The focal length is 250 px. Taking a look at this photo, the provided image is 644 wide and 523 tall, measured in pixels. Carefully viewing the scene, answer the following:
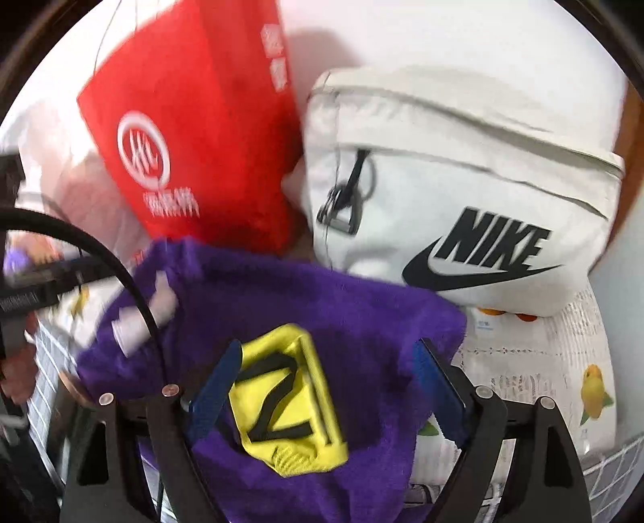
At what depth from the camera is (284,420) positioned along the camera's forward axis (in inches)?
5.43

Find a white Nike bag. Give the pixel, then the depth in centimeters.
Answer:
[463,193], 14.1 centimeters

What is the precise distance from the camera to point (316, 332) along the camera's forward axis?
200mm

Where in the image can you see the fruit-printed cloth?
(564, 362)

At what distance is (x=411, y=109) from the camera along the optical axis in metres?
0.132

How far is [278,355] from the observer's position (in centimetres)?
16.7

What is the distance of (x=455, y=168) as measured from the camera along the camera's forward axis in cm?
13.7

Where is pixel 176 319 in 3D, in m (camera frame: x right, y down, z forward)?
(-0.155, 0.047, 0.219)

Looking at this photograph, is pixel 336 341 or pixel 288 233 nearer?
pixel 336 341

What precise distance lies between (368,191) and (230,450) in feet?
0.705

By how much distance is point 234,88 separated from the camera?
0.430 feet

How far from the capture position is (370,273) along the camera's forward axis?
0.198 m

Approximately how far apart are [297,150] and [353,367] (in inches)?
8.27

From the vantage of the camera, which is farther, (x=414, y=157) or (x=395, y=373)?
(x=395, y=373)

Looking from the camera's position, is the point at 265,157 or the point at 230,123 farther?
the point at 265,157

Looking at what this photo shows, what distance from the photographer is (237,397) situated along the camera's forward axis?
15.1cm

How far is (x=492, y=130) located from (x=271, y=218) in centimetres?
20.0

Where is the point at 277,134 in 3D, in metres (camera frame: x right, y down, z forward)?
(-0.045, -0.125, 0.195)

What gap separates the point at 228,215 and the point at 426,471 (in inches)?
10.52
